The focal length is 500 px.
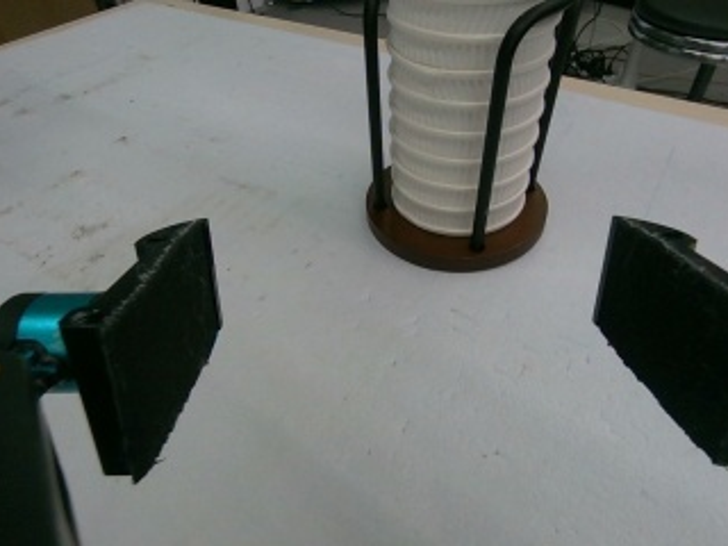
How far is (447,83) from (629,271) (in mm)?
141

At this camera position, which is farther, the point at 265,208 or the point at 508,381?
the point at 265,208

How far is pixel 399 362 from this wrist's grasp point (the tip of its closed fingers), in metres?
0.12

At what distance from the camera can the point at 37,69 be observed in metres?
0.51

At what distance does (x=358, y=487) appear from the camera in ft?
0.61

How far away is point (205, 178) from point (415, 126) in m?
0.17

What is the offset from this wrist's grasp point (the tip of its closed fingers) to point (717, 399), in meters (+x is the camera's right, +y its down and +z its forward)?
(0.045, 0.013, -0.036)

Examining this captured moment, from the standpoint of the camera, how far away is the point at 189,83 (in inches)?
18.24

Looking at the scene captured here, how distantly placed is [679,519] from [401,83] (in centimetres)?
20.7

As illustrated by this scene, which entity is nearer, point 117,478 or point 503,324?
point 117,478

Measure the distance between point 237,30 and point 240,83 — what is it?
15.0 cm

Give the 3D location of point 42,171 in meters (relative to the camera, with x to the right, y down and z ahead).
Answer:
(-0.237, -0.075, 0.364)

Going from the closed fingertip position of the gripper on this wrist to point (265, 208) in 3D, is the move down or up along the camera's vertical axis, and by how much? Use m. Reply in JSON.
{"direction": "up", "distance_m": 0.048}

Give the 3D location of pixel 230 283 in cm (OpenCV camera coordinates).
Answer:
(-7.2, 0.6, 26.9)

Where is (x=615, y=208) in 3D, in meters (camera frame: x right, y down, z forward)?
(0.153, -0.039, 0.298)

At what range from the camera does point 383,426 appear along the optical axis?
204mm

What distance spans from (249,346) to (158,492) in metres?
0.07

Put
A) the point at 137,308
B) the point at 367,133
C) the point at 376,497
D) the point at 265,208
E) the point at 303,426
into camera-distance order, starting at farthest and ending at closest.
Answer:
the point at 367,133
the point at 265,208
the point at 303,426
the point at 376,497
the point at 137,308

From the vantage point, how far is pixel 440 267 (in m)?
0.27

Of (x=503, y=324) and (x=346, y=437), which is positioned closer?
(x=346, y=437)

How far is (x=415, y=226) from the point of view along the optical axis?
0.28 meters

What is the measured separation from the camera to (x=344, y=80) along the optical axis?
1.467 feet

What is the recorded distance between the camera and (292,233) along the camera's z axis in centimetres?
29.7

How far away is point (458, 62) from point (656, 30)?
34.92 inches

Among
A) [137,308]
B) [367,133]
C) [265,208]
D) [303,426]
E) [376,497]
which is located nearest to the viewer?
[137,308]

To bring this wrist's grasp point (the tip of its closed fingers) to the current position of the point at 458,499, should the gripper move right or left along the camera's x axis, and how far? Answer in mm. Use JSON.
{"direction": "right", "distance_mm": 25}

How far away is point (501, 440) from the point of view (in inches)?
7.76
